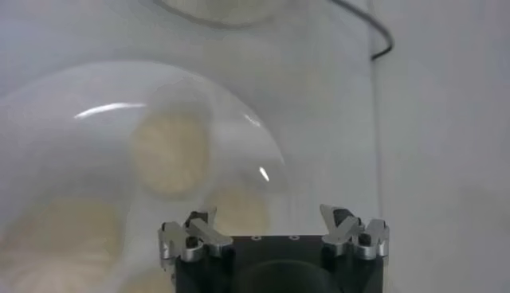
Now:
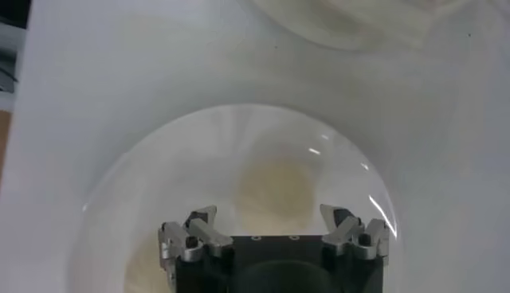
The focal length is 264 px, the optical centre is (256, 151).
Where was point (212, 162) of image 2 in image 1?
[101, 118]
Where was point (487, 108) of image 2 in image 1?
[328, 72]
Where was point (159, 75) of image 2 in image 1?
[27, 35]
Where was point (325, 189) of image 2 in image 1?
[217, 137]
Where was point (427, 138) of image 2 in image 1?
[292, 94]
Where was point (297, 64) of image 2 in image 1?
[176, 33]
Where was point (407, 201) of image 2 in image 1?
[287, 145]
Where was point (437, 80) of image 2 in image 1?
[291, 51]
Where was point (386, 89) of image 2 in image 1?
[255, 56]
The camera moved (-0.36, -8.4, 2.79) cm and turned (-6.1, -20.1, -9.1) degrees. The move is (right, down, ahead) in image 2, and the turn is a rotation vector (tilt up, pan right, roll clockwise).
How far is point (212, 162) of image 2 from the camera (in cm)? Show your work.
In image 1: (101, 118)
Lens distortion: small
With the camera's turn undone = (101, 118) rotated by (6.1, 20.1, 9.1) degrees = (214, 80)
Parallax in y = 80 − 162 = -82 px
Pixels from centre = 80 − 151 = -71 px
Depth = (focal length × move down − pixels from centre × move ahead) / parallax = (264 × (-8.4) − (-71) × 2.79) / (-82) = (-2217.6 − (-198.09)) / (-82) = -2019.51 / (-82) = 24.6 cm
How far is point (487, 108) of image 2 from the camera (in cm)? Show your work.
In image 1: (328, 72)
Lens distortion: small
With the camera's turn undone = (328, 72) rotated by (6.1, 20.1, 9.1) degrees = (467, 45)
Parallax in y = 45 − 108 = -63 px
Pixels from centre = 45 − 151 = -106 px
Depth = (focal length × move down − pixels from centre × move ahead) / parallax = (264 × (-8.4) − (-106) × 2.79) / (-63) = (-2217.6 − (-295.74)) / (-63) = -1921.86 / (-63) = 30.5 cm
